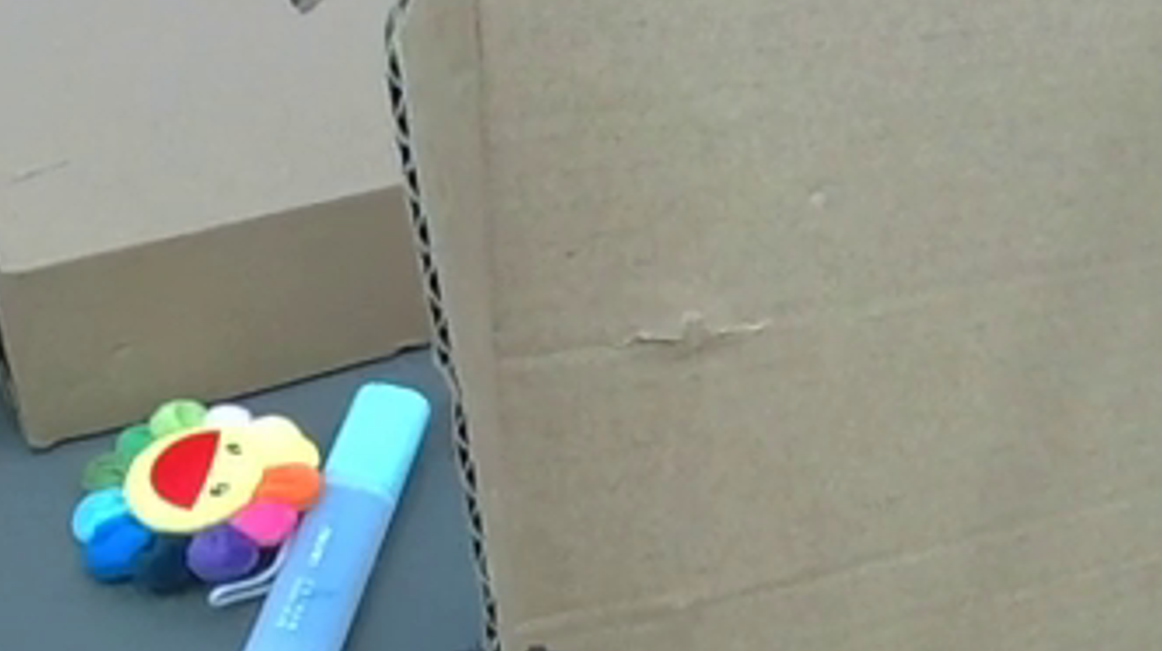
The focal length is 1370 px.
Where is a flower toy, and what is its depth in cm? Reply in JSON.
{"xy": [194, 502], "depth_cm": 37.7}
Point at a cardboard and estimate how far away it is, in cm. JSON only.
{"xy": [155, 162], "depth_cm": 41.5}
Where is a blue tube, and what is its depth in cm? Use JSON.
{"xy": [295, 642], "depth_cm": 35.2}
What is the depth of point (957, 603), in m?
0.205
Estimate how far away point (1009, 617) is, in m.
0.212
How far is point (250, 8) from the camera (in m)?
0.488
